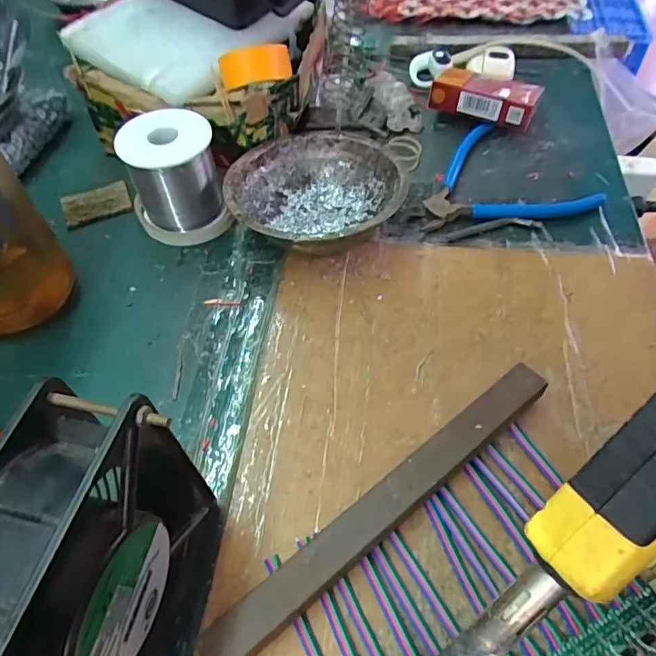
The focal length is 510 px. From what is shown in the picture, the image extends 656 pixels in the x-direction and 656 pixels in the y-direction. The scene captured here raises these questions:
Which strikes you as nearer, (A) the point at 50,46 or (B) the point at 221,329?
(B) the point at 221,329

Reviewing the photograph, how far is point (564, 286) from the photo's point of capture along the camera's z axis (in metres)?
0.346

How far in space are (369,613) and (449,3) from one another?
64.8 centimetres

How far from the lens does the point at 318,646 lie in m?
0.223

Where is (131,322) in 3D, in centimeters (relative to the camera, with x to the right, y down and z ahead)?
(-13.3, -0.3, 34.6)

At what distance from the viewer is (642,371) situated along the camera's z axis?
305 millimetres

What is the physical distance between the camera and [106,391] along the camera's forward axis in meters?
0.312

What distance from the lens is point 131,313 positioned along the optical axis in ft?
1.148

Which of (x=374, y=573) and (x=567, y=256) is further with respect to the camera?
(x=567, y=256)

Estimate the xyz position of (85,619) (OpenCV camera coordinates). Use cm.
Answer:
(-7.9, 9.5, 16.3)

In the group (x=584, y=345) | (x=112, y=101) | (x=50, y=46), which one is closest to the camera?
(x=584, y=345)

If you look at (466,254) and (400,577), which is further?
(466,254)

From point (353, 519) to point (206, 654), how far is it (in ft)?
0.276

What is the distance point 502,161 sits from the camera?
1.439ft

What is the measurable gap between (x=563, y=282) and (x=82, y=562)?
322 mm

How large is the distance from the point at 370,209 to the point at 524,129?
0.166 metres

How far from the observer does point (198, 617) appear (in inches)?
9.22

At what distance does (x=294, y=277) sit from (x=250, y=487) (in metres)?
0.151

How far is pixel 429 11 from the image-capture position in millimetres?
608

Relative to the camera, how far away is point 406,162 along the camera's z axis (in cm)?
43.9

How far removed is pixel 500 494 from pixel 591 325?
138 mm

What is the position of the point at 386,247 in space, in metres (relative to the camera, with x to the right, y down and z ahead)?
(0.044, -0.059, 0.377)

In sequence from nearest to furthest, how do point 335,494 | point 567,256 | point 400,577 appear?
point 400,577, point 335,494, point 567,256
